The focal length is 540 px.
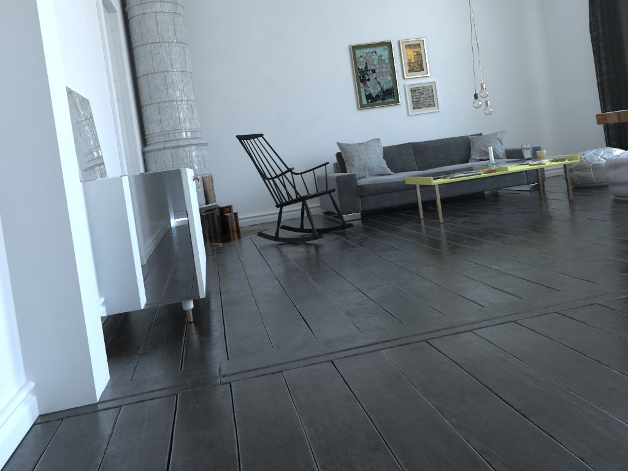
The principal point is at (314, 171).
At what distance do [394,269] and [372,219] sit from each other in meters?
2.33

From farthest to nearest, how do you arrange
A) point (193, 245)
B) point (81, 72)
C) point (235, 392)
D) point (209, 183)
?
point (209, 183)
point (81, 72)
point (193, 245)
point (235, 392)

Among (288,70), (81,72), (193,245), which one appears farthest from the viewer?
(288,70)

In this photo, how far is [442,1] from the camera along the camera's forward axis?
276 inches

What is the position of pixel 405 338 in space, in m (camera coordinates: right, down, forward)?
(0.33, 0.60, 1.95)

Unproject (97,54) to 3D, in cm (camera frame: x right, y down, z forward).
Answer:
(-157, -84, 392)

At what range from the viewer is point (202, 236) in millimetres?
3481

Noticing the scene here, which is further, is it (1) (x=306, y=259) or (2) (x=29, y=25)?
(1) (x=306, y=259)

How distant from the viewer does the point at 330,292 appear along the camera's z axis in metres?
2.76

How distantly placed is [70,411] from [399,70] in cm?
586

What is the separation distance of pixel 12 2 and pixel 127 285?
1.29 meters

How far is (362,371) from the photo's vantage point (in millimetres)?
1714

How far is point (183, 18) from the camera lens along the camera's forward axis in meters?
5.98

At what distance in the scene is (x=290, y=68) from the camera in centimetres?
662

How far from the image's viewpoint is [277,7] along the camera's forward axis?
6586 mm

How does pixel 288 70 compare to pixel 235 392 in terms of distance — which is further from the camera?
pixel 288 70

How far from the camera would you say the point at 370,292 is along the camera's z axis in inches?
105

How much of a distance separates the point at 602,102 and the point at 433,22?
2.23 metres

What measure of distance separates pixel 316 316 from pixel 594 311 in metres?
1.10

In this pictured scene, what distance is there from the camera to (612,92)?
607cm

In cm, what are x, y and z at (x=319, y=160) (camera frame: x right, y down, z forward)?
(6, -13, 668)

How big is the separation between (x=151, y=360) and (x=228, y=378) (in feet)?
1.51

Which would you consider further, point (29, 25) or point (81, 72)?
point (81, 72)
